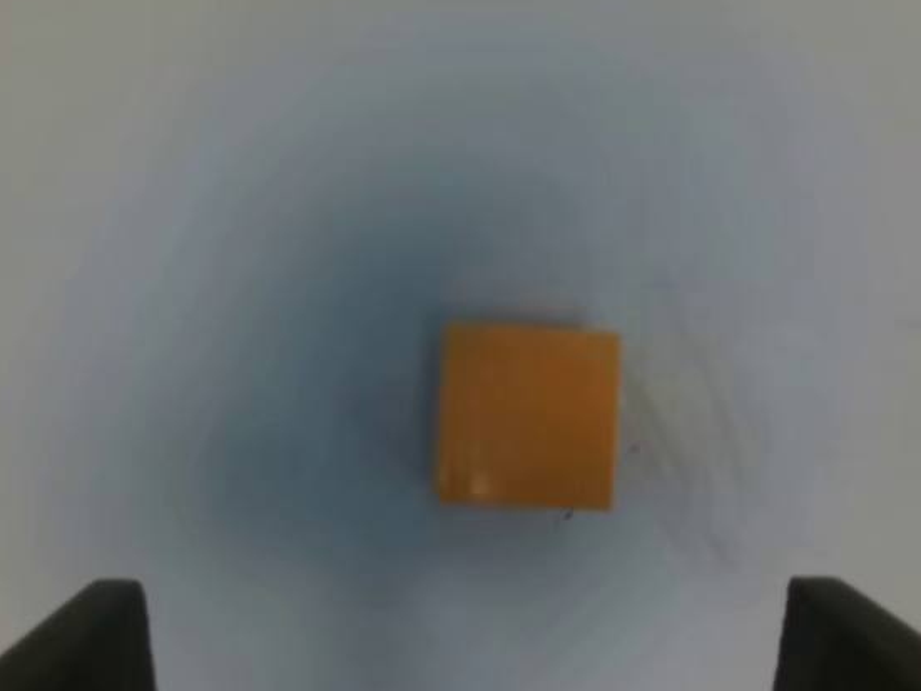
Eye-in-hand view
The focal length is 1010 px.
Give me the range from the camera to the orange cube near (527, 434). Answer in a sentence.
The camera is separated from the orange cube near (527, 434) by 227 millimeters.
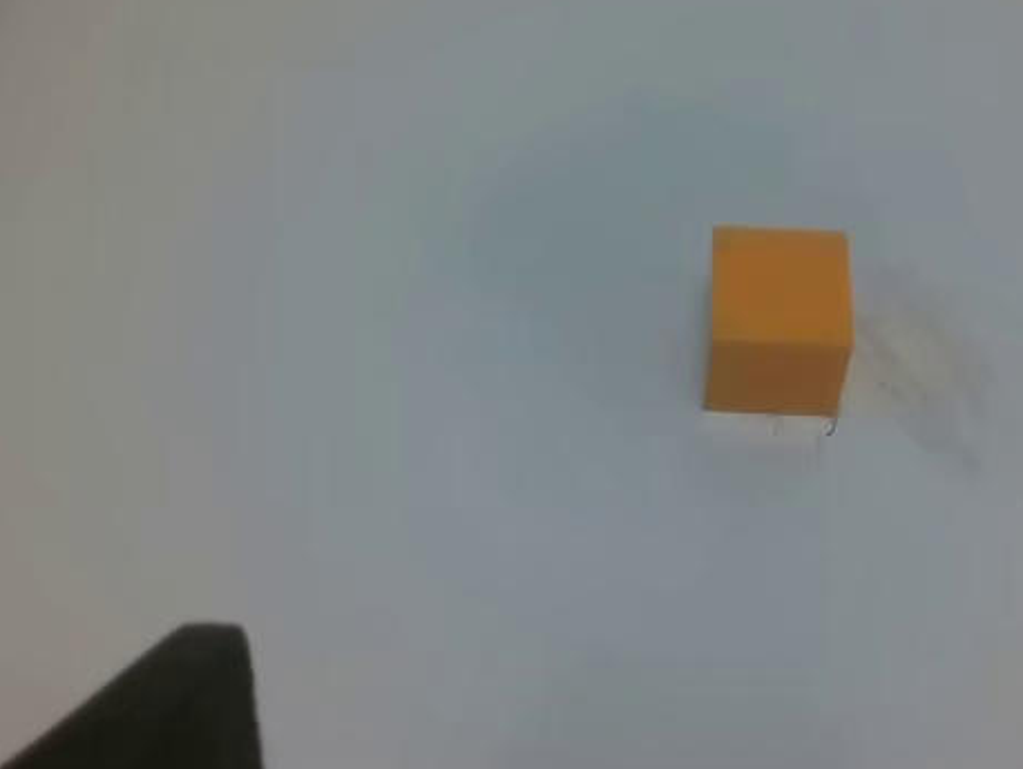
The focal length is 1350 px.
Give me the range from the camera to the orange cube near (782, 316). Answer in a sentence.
The camera is separated from the orange cube near (782, 316) by 373 millimeters.
